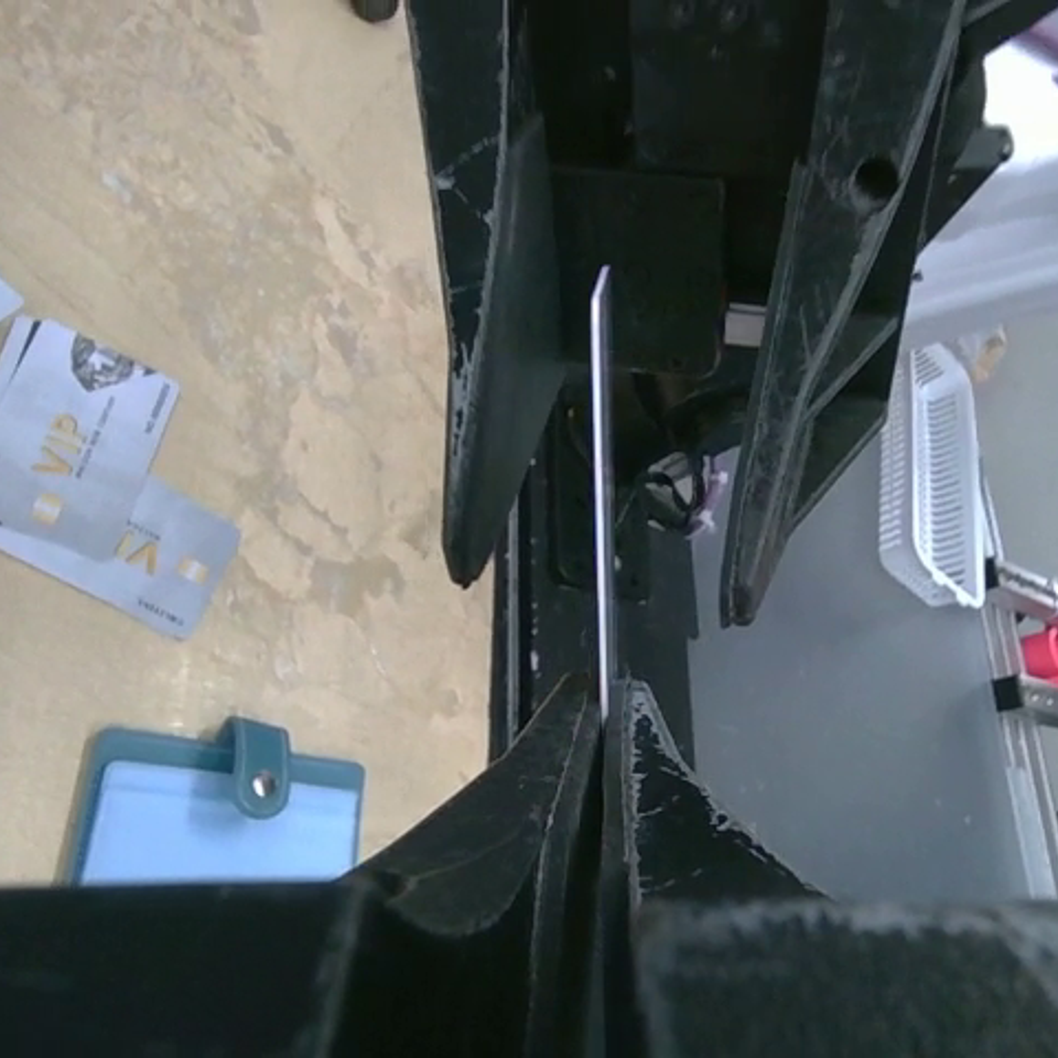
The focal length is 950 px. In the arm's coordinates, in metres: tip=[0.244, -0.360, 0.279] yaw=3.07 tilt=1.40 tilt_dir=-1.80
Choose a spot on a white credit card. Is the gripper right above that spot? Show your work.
White credit card: pixel (67, 441)
Where the gripper would land: (94, 882)
Gap right in the image ≈ -0.051 m
Gap up in the image ≈ 0.154 m
Image right, in the arm's axes = (cos(yaw), sin(yaw)) = (cos(3.07), sin(3.07)) = (-0.997, 0.072)
Image up, in the arm's axes = (-sin(yaw), cos(yaw)) = (-0.072, -0.997)
Move = gap right × image right + gap up × image up = -0.051 × (-0.997, 0.072) + 0.154 × (-0.072, -0.997) = (0.040, -0.157) m
New position = tip + move = (0.244, -0.360) + (0.040, -0.157) = (0.284, -0.517) m
Length of the move = √(0.040² + (-0.157)²) = 0.162 m
Lined up (within 0.02 m)? 0.162 ≥ 0.02, so no
